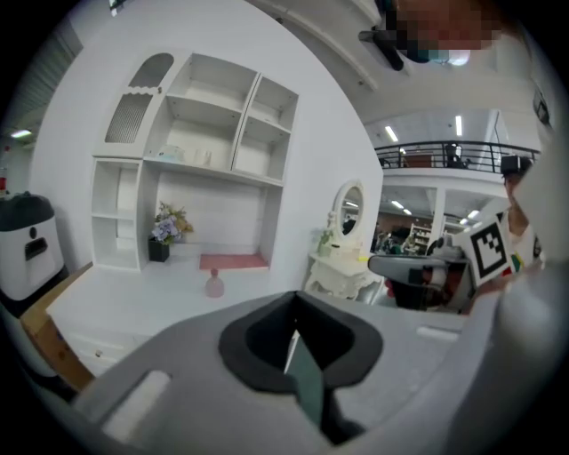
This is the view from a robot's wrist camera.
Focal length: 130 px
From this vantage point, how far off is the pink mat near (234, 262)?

It's roughly 77.0 cm from the lens.

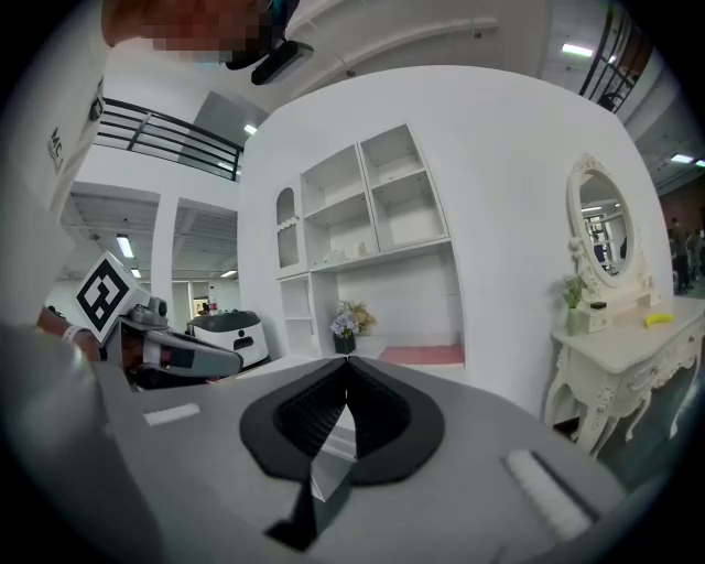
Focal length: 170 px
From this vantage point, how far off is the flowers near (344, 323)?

It's roughly 85.1 cm from the lens.

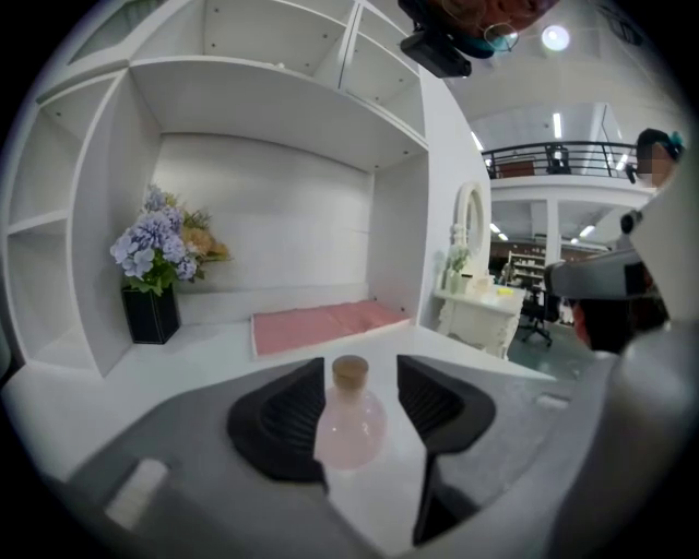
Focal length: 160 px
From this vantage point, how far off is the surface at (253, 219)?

It's roughly 38.4 cm from the lens.

